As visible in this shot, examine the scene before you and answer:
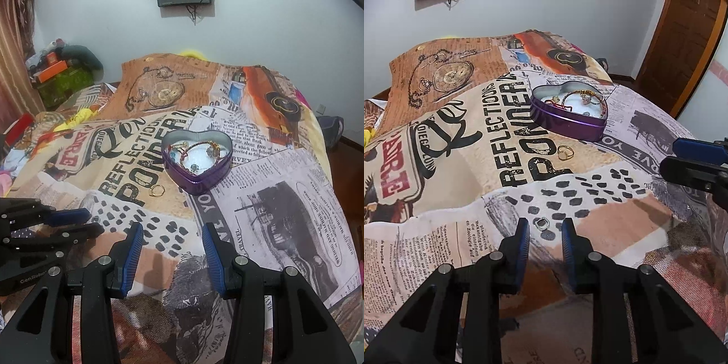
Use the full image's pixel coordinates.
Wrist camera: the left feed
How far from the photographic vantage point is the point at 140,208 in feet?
0.661

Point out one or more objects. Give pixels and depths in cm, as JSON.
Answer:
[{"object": "collage cloth", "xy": [274, 213], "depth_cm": 18.8}]

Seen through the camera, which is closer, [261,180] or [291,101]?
[261,180]

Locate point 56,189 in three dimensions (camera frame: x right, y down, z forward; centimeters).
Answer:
(-20.3, 1.1, 22.9)

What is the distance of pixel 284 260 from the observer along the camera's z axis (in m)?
0.147

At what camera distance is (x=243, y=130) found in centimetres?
29.7

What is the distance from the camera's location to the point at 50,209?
0.149 metres

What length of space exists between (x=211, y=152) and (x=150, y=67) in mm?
539

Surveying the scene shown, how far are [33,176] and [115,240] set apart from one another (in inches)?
10.11

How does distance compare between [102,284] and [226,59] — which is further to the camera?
[226,59]

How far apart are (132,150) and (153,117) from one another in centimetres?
14.6

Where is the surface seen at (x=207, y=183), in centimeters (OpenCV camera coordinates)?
(3.1, 0.2, 21.2)

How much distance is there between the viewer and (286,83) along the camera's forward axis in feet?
1.750

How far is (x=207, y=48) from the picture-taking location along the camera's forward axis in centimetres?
105.3

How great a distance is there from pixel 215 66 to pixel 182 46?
0.712m

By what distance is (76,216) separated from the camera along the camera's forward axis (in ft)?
0.544

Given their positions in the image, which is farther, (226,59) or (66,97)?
(226,59)

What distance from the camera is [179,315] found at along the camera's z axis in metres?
0.108
